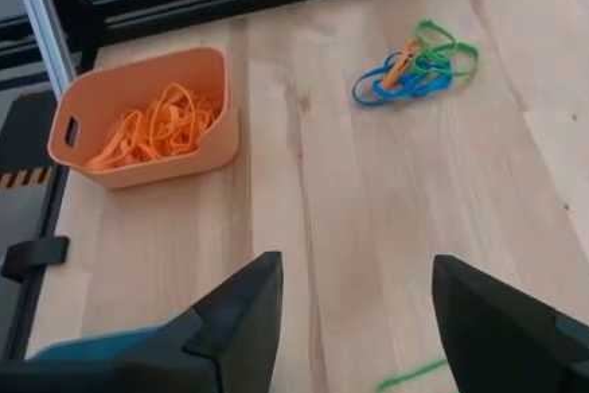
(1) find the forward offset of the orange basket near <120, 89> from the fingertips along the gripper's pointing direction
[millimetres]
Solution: 320
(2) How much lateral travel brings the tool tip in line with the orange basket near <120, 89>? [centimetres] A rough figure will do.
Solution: left 20
